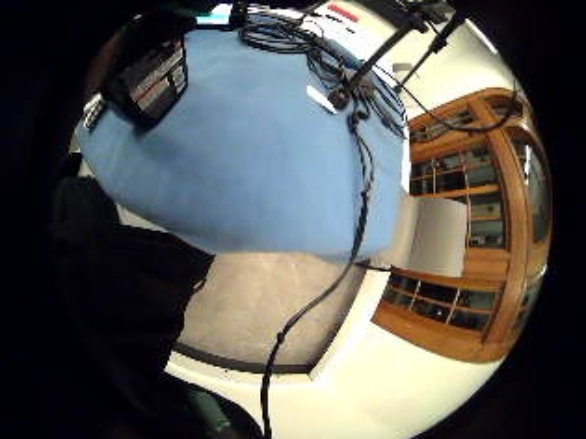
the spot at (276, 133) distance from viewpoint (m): 0.150
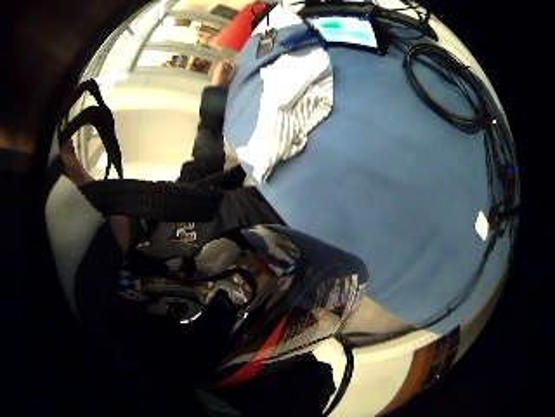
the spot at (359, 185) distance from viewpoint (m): 0.178
